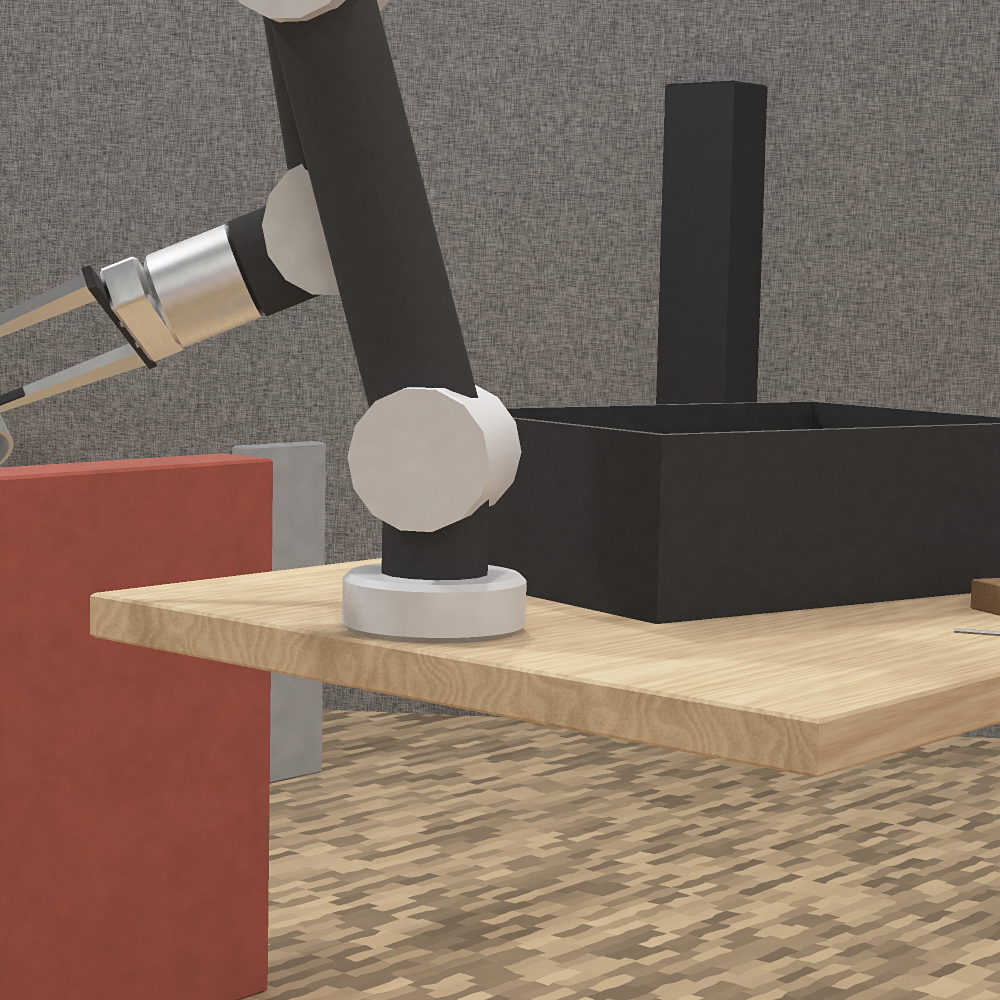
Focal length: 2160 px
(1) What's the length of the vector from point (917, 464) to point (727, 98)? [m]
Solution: 3.05
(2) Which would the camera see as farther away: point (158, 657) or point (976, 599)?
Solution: point (158, 657)
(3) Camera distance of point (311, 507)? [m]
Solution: 4.07
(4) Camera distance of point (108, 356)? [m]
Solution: 1.43
